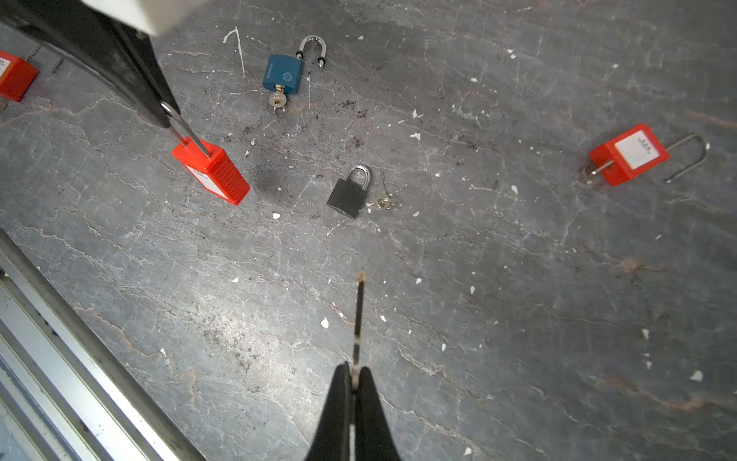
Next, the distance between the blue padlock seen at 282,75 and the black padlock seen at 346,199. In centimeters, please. Around 14.9 cm, point to point.
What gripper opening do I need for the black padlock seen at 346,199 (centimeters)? About 3.2 cm, judging by the image.
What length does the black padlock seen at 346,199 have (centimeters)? 5.5 cm.
